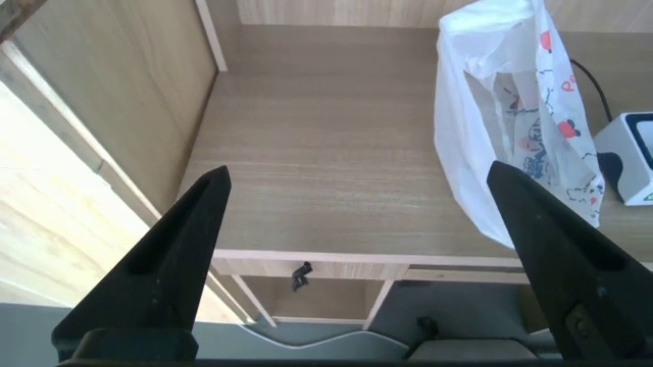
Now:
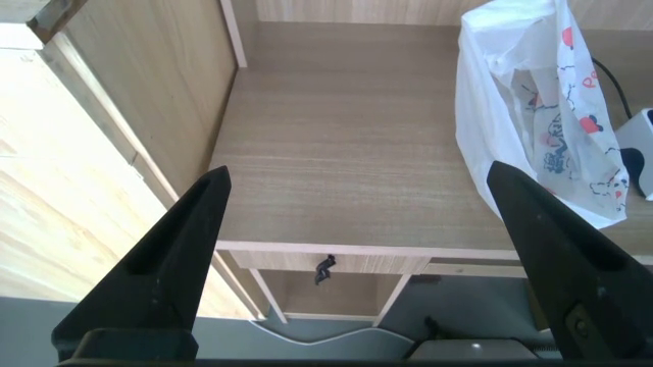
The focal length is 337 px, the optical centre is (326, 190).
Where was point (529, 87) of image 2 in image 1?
[511, 90]
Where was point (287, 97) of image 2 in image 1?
[266, 101]
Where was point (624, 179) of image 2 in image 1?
[600, 185]
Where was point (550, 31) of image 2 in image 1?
[529, 34]
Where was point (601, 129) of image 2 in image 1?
[578, 134]
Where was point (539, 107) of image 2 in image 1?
[520, 111]
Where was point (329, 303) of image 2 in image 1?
[317, 306]
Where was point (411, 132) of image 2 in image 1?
[391, 136]
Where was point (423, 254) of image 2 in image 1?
[402, 261]
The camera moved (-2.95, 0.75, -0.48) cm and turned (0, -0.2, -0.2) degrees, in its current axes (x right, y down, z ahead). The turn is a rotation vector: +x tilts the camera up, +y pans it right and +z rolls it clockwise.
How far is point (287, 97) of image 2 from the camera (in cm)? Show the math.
In image 1: (266, 101)
Lens distortion: small
Corrected for the turn = (266, 101) rotated by (0, 0.2, 0.2) degrees = (268, 101)
Disparity in x = 268 - 287 = -19 px
Pixels from centre = 268 - 326 = -58 px
Depth = (focal length * move right - pixels from centre * move ahead) / disparity = (337 * (-2.95) - (-58) * (-0.48)) / (-19) = (-994.15 - 27.84) / (-19) = -1021.99 / (-19) = 53.8 cm
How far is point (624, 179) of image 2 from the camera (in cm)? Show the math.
In image 1: (600, 185)
Lens distortion: small
Corrected for the turn = (600, 185) rotated by (0, 0.2, 0.2) degrees = (602, 186)
Disparity in x = 602 - 624 = -22 px
Pixels from centre = 602 - 326 = 276 px
Depth = (focal length * move right - pixels from centre * move ahead) / disparity = (337 * (-2.95) - 276 * (-0.48)) / (-22) = (-994.15 - (-132.48)) / (-22) = -861.67 / (-22) = 39.2 cm
